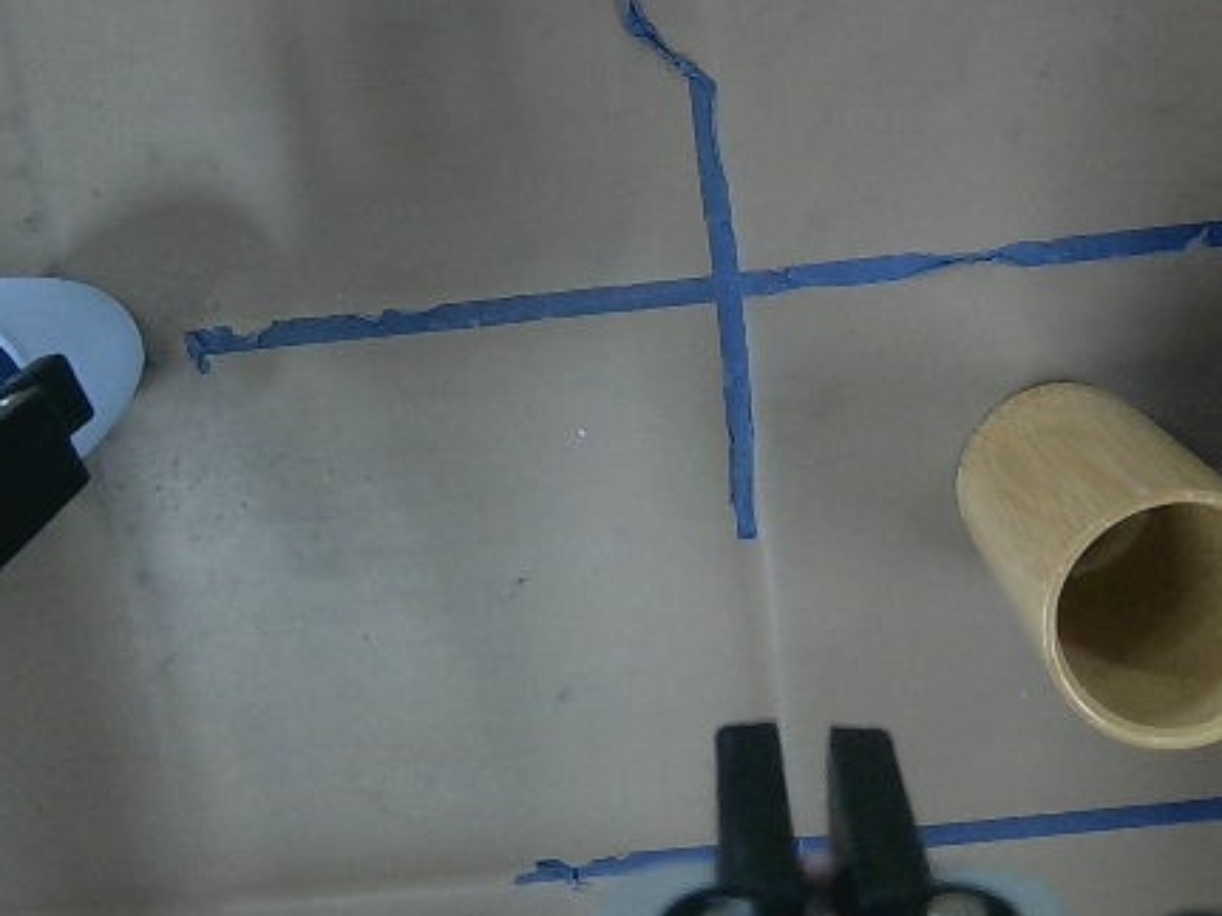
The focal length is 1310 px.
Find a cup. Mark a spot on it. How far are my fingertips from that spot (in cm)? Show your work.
Where the fingertips would meet: at (805, 818), depth ≈ 16.0 cm
Cup: at (1163, 602), depth ≈ 47.1 cm
Forward = object depth − fingertip depth = 47.1 − 16.0 = 31.1 cm
Right of the fingertips ≈ 15.0 cm
Down from the fingertips ≈ 3.9 cm
Straight-line distance = √(forward² + right² + down²) = √(31.1² + 15.0² + 3.9²) = 34.7 cm
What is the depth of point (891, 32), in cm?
47.8
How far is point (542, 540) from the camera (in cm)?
52.0
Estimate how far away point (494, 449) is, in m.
0.512
